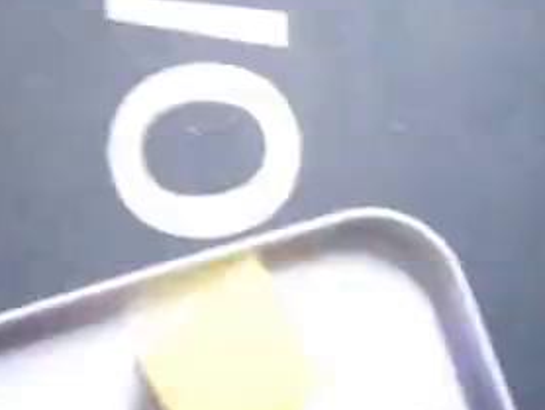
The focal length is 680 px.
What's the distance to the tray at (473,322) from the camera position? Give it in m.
Approx. 0.135 meters.

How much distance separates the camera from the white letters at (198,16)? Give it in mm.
Approx. 151 millimeters.

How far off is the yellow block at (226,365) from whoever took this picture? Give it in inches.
Approx. 4.6 inches.

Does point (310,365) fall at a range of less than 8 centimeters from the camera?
Nope.

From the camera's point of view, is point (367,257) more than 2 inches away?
Yep.

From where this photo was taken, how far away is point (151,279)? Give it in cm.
Approx. 13.2 centimeters.

